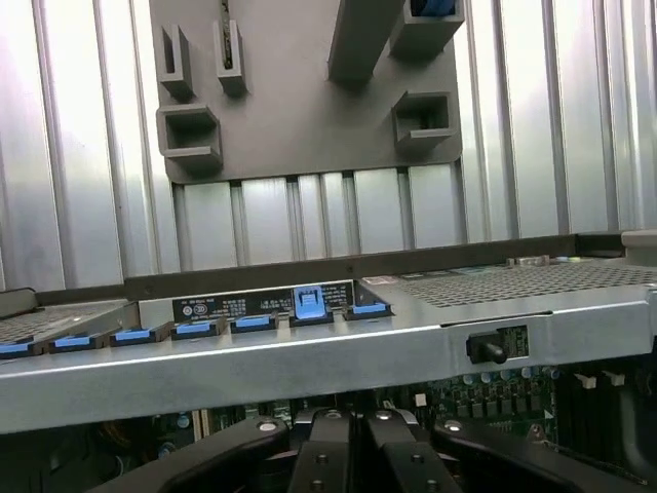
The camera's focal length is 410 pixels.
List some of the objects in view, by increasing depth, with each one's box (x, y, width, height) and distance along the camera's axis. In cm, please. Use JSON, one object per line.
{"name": "metal server chassis", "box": [0, 236, 657, 197], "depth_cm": 12.2}
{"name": "black plastic knob", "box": [466, 332, 42, 32], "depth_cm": 12.3}
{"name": "blue latch", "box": [54, 336, 37, 12], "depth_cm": 13.5}
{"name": "blue latch", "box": [114, 329, 37, 12], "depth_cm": 13.7}
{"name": "blue latch", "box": [176, 323, 35, 12], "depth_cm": 13.9}
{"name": "blue latch", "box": [235, 315, 36, 14], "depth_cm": 14.0}
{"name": "blue latch", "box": [353, 303, 36, 12], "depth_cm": 14.2}
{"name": "blue latch", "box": [294, 286, 32, 34], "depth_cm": 15.4}
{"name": "gray plastic tool holder", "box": [328, 0, 76, 84], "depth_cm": 21.9}
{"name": "gray plastic tool holder", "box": [156, 25, 38, 77], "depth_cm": 26.2}
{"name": "gray plastic tool holder", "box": [212, 10, 35, 88], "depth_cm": 26.5}
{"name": "gray plastic tool holder", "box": [157, 104, 66, 79], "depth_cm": 26.9}
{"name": "gray plastic tool holder", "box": [389, 0, 76, 62], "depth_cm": 27.0}
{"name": "green circuit board", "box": [377, 368, 181, 75], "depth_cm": 27.3}
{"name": "gray plastic tool holder", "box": [391, 91, 66, 64], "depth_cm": 28.2}

